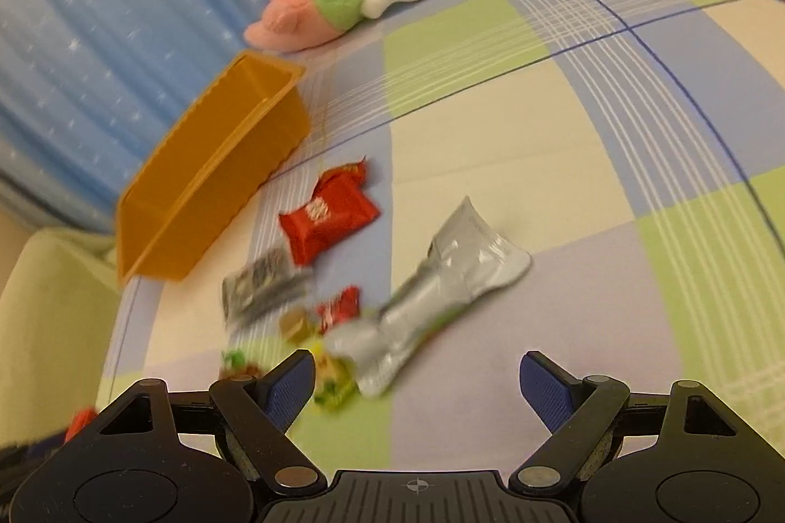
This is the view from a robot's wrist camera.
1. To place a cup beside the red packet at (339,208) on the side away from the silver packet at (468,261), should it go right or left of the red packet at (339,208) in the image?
left
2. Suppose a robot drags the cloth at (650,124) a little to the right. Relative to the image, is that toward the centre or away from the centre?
away from the centre
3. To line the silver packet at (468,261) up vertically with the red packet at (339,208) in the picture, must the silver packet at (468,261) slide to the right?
no
